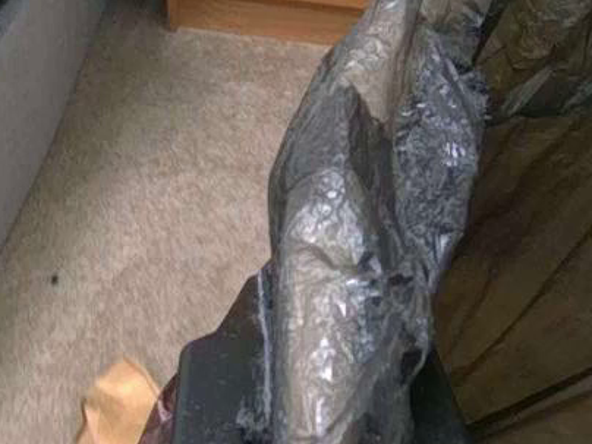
how far away is the spot at (151, 243) from the camera in this shot
Options: 83.1 centimeters | 58.7 centimeters | 41.5 centimeters | 117.6 centimeters
83.1 centimeters
quick q: the spot at (260, 141) farther from cam than the spot at (104, 28)?
Options: No | Yes
No
How far off is the spot at (27, 116) from whoever took this picture?
Options: 83.4 centimeters | 128.8 centimeters | 54.0 centimeters
83.4 centimeters
How far does the camera sit from the spot at (242, 178)?
Options: 91.5 centimeters | 43.4 centimeters | 192.8 centimeters
91.5 centimeters
What's the z-distance of the spot at (298, 44) from the camera?
Options: 111.5 centimeters | 196.9 centimeters
111.5 centimeters
